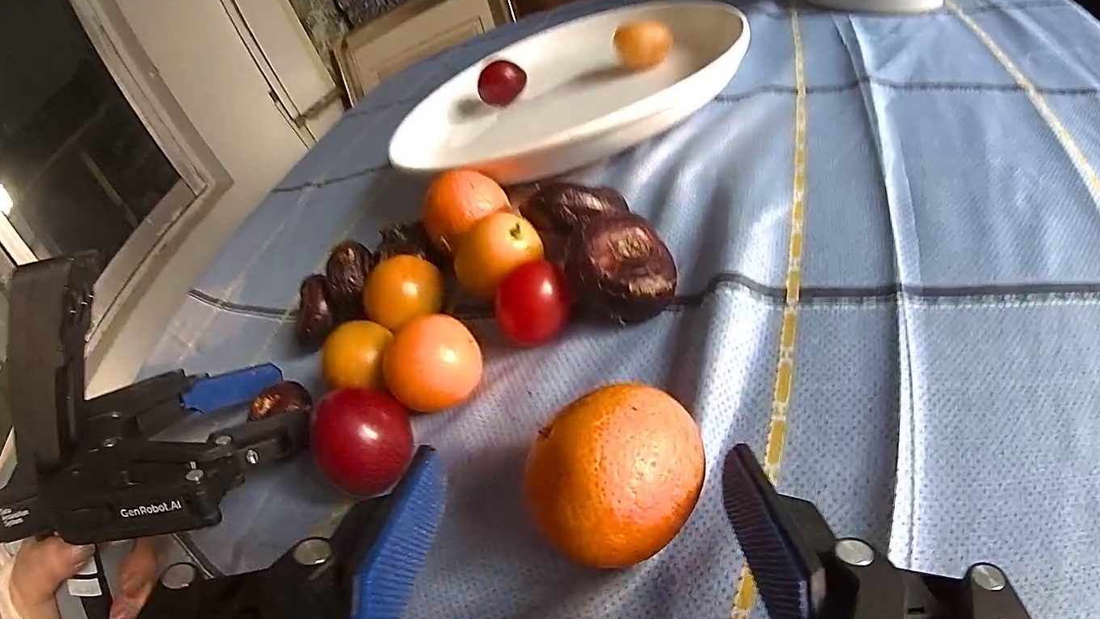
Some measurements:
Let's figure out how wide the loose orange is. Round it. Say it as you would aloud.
four centimetres

